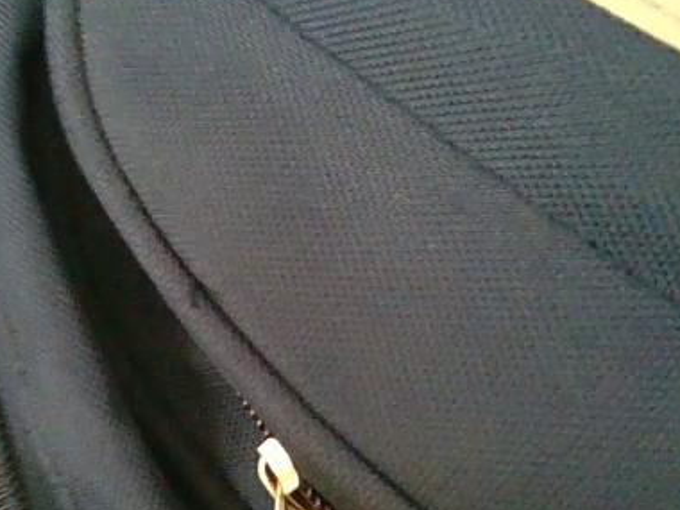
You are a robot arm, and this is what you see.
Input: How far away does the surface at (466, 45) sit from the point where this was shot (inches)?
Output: From the lens, the surface at (466, 45) is about 3.3 inches away.
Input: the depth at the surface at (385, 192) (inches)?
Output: The surface at (385, 192) is at a depth of 3.5 inches.
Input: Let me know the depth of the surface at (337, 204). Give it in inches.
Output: From the lens, the surface at (337, 204) is about 3.6 inches away.
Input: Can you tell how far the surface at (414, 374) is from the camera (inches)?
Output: From where the picture was taken, the surface at (414, 374) is about 3.5 inches away.
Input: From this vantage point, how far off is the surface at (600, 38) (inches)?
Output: Looking through the camera, the surface at (600, 38) is about 3.2 inches away.
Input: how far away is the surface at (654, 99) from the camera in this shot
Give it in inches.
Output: The surface at (654, 99) is at a depth of 3.1 inches.
